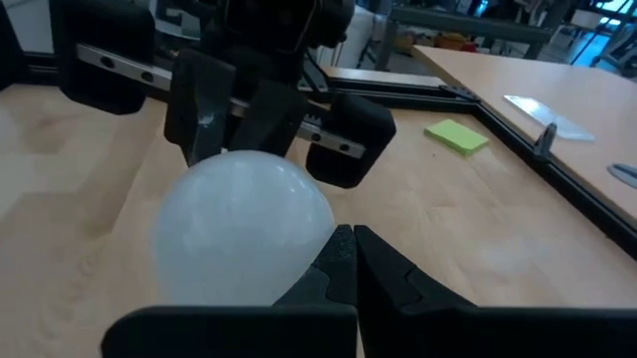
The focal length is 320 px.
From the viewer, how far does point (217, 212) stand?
0.10 meters

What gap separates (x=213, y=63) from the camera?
16.2 cm

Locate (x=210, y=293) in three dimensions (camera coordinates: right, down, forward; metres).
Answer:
(-0.034, 0.035, 0.100)

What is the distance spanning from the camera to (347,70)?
680 millimetres

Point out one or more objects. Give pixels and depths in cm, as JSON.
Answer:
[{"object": "bulb", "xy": [244, 229], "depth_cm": 10.0}]

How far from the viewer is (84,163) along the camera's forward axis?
33.5 cm

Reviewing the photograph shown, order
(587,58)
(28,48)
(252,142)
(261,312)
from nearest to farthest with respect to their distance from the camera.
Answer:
(261,312), (252,142), (28,48), (587,58)

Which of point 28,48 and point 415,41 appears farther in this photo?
point 415,41

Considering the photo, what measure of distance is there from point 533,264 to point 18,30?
707 millimetres

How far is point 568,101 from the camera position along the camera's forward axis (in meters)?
0.76

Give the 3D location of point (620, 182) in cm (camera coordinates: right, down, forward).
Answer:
(44.5, 0.3, 47.7)

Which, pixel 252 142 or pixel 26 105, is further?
pixel 26 105

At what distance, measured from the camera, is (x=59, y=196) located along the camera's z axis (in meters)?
0.29

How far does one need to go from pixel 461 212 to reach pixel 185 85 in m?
0.31

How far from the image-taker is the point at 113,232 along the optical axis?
0.893ft

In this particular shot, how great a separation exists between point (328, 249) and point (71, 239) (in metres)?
0.27

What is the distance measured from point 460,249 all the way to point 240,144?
253mm

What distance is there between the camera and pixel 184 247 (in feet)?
0.32
